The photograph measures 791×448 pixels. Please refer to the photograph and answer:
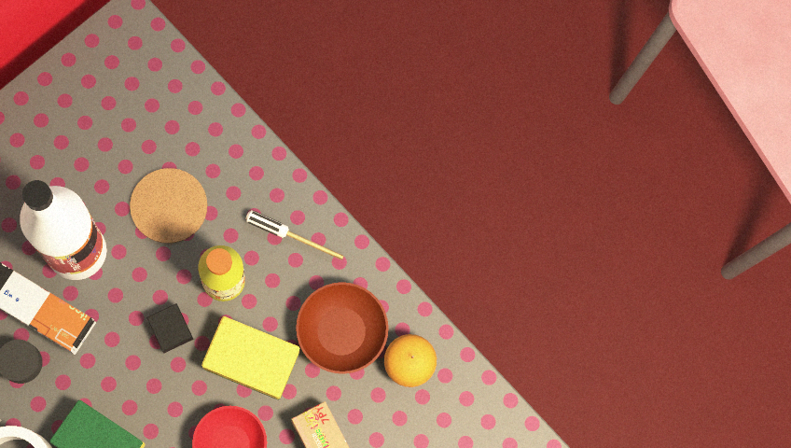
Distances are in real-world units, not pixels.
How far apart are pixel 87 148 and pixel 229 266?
29.1 centimetres

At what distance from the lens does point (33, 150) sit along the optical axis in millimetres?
1850

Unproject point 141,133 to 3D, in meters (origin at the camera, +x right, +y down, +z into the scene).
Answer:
(-0.331, -0.117, 1.866)

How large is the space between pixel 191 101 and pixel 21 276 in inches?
12.47

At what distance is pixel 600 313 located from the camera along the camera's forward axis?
8.407 ft

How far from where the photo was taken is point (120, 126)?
6.121ft

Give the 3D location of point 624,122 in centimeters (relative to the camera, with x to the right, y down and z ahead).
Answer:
(42.3, -18.7, 264.5)

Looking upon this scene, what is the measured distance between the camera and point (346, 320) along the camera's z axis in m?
1.827

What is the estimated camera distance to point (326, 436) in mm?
1758

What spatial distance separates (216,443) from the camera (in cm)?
178.1

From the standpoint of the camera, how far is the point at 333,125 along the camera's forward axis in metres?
2.603

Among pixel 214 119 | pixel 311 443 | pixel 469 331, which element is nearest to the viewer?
pixel 311 443

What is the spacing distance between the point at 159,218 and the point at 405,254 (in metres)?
0.791

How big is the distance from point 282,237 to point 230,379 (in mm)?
194

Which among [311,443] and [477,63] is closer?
[311,443]

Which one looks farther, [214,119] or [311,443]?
[214,119]

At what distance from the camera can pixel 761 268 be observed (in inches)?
102.48

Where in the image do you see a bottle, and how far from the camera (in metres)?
[62,231], 1.614 metres

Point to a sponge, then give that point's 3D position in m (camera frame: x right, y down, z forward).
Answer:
(251, 357), at (-0.179, 0.166, 1.776)
